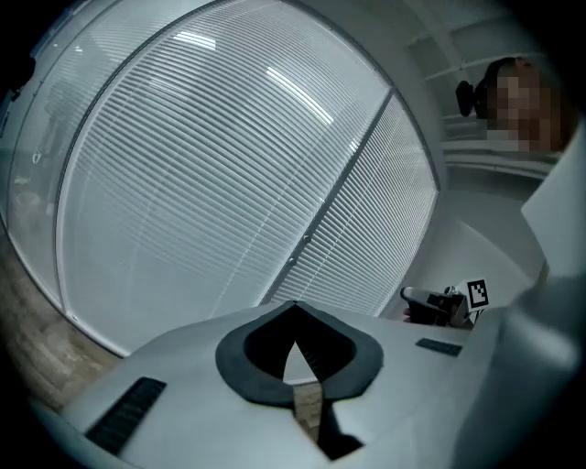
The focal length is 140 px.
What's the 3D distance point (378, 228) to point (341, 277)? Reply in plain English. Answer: Estimated: 37.1 centimetres.
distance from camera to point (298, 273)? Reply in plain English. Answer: Its depth is about 61.4 centimetres.
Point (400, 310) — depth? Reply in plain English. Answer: It's about 115.7 centimetres away.
